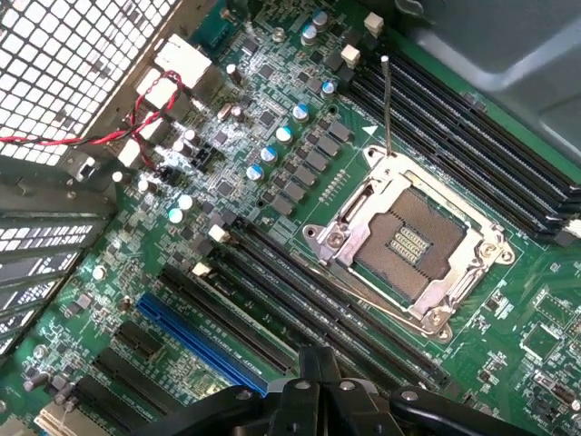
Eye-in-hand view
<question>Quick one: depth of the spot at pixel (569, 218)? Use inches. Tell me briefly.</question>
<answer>Somewhere near 7.2 in.</answer>
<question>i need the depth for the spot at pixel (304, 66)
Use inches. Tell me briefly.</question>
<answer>Estimated at 7.9 in.</answer>
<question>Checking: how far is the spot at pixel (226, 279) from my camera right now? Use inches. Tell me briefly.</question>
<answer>Somewhere near 7.8 in.</answer>
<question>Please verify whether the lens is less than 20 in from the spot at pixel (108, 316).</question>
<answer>Yes.</answer>
